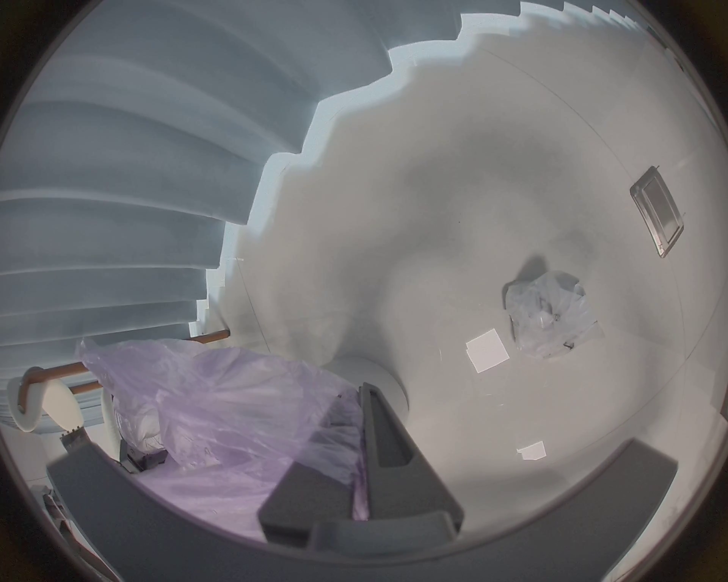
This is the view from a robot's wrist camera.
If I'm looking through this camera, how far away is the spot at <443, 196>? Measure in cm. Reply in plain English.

That's 24.5cm.

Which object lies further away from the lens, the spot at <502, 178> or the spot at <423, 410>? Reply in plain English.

Farther: the spot at <423, 410>

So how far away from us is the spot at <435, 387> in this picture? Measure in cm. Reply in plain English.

It's about 27.2cm away.

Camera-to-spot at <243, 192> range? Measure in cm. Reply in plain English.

Maybe 37.2cm.

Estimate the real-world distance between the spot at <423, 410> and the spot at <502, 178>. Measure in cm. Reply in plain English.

About 36.4cm, straight-line.

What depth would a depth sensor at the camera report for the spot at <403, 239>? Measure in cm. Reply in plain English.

Depth: 27.9cm.

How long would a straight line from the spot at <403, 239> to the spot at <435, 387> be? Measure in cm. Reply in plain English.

Close to 22.8cm.

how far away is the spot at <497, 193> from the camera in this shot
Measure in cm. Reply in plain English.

Close to 21.1cm.

